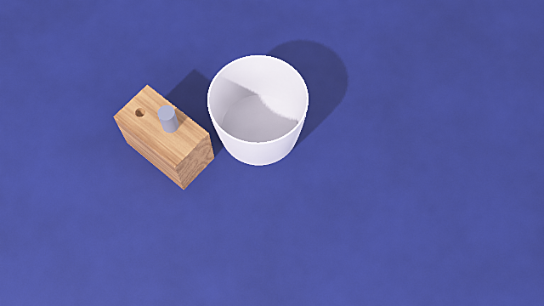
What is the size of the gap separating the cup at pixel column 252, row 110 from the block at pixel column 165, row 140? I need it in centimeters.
Roughly 0.7 centimetres

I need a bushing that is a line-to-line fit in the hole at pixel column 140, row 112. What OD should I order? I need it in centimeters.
Roughly 0.8 centimetres

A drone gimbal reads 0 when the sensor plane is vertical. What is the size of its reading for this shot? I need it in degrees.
Roughly 66°

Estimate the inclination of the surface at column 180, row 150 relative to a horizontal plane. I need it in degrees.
Roughly 0°

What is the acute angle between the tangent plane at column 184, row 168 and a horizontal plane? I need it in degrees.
Roughly 90°

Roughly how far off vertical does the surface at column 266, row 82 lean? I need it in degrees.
Roughly 7°

